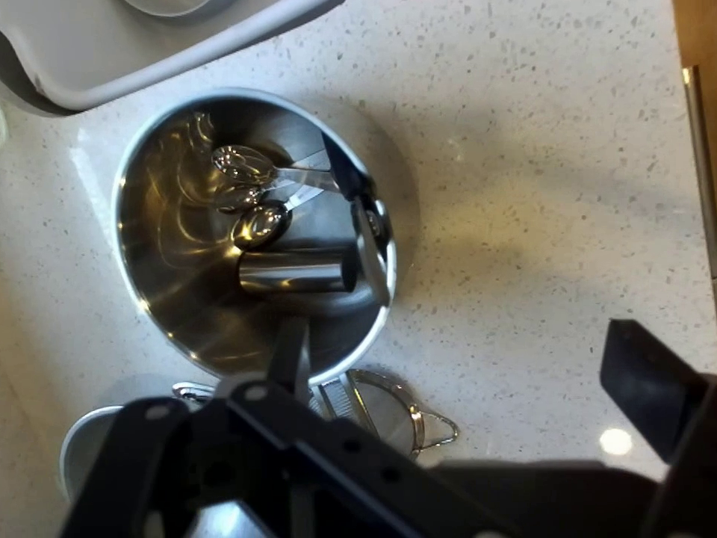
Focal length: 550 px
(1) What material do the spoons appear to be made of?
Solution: Shiny metal
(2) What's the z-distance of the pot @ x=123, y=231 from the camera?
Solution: Close to 31.2 cm.
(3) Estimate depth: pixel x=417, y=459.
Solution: 42.8 cm.
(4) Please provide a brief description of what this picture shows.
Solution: A round metal container holding spoons and other utensils stands on a pale speckled countertop, with more metal kitchenware beside it and dark gripper parts in the foreground.
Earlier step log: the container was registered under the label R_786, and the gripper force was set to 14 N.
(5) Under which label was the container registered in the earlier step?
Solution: R_786
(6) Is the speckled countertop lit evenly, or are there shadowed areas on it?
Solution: There are shadowed areas
